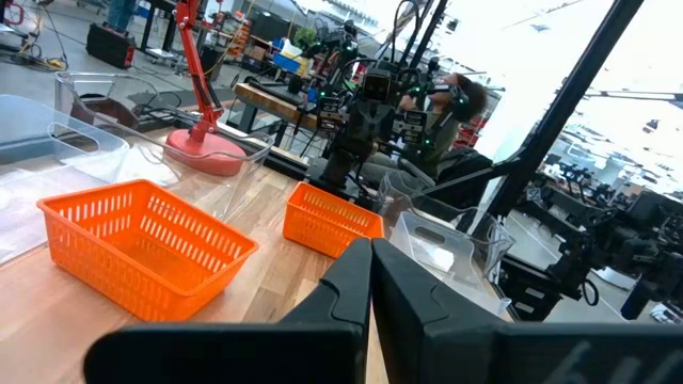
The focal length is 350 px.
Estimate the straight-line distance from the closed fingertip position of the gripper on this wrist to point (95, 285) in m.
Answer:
0.301

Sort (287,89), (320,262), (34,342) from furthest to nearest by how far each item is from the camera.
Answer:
(287,89)
(320,262)
(34,342)

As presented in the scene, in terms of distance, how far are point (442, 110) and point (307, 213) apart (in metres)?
0.342

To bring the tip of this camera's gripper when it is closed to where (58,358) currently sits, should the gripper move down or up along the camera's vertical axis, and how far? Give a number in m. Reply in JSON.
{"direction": "down", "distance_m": 0.093}

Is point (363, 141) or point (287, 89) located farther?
point (287, 89)

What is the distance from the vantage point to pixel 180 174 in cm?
56.0

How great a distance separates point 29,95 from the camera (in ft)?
8.614

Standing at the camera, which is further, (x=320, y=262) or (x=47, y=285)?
(x=320, y=262)

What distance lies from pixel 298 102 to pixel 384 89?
138.1cm

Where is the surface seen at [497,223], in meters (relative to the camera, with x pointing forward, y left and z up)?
(0.737, -0.330, -0.062)

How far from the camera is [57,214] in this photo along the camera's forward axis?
11.43 inches

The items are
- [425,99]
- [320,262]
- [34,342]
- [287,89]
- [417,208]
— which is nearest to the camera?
[34,342]

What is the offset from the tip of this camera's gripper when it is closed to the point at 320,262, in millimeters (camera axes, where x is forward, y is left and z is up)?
(393, 43, -80)

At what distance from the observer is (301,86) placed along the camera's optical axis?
210.0 centimetres

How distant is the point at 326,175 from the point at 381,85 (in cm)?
24.1

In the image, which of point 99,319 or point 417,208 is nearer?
point 99,319

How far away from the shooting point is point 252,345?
0.111 ft

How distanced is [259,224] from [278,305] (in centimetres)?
17.3

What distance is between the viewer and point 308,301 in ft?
0.216

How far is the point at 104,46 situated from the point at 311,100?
3722mm

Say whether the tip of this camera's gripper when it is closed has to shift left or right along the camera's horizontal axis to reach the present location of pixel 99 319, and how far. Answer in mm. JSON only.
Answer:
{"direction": "left", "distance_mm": 206}

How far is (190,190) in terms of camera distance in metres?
0.528

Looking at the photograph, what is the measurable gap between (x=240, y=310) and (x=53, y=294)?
153 mm

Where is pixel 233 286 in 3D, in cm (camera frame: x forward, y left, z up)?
(37.7, 12.1, -10.0)

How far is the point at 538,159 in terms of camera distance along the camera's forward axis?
745mm

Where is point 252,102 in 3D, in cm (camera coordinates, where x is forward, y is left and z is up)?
(177.8, 47.0, 47.3)

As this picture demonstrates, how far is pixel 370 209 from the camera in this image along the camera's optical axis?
2.585 ft
